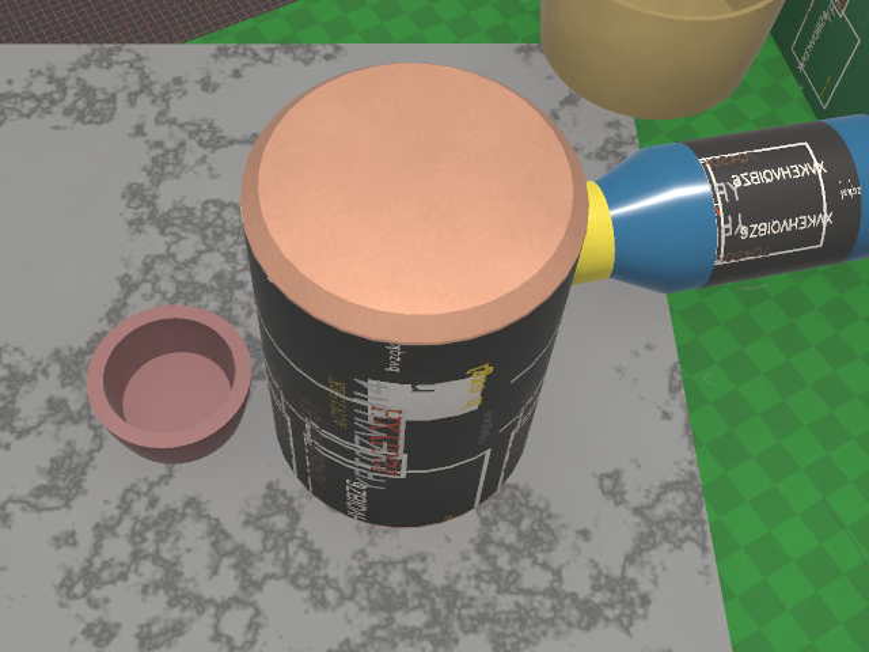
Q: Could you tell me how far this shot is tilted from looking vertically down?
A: 31 deg
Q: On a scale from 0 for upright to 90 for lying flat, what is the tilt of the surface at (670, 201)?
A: 58 deg
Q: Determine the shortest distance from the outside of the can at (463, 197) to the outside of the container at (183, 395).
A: 0.2 inches
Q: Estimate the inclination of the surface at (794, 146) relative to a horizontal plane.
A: 10 deg
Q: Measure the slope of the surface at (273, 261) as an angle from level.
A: 45 deg
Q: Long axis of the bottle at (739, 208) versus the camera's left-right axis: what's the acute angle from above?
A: 13 deg
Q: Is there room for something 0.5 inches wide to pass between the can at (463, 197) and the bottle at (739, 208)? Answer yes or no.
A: yes
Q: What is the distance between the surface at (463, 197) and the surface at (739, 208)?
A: 4.8 inches
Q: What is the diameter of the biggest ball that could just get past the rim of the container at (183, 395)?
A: 1.4 inches
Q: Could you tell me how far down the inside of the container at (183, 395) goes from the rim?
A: 0.6 inches
